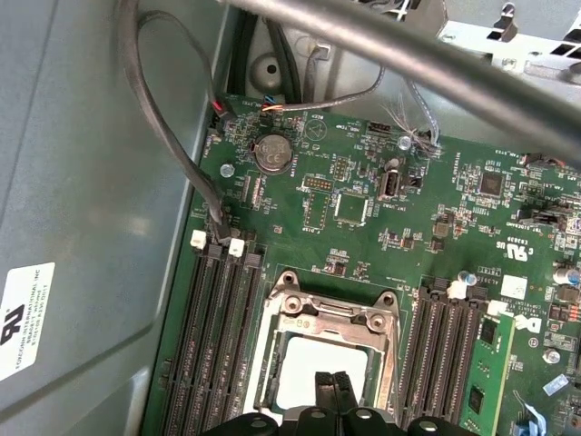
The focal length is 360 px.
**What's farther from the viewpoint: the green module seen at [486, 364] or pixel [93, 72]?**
The green module seen at [486, 364] is the farther one.

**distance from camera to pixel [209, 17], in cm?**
Pixel [209, 17] sits about 17.6 centimeters away.

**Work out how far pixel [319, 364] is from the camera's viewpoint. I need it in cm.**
The camera is 18.7 centimeters from pixel [319, 364].

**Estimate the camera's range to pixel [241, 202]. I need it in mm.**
Roughly 200 millimeters.

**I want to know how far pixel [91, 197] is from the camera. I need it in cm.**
I'd say 11.2 centimeters.

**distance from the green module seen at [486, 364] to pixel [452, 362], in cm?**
It comes to 1.8 centimeters.

